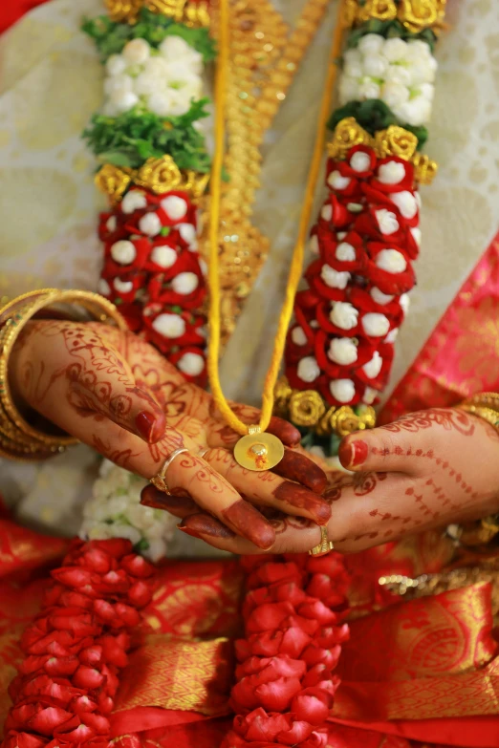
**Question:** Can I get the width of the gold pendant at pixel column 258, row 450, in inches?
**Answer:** approximately 0.9 in

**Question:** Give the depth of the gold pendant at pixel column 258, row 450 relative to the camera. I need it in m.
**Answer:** approximately 0.515 m

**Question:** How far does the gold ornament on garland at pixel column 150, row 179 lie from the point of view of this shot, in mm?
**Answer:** approximately 599 mm

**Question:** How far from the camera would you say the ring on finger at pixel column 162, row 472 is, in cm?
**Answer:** approximately 50.7 cm

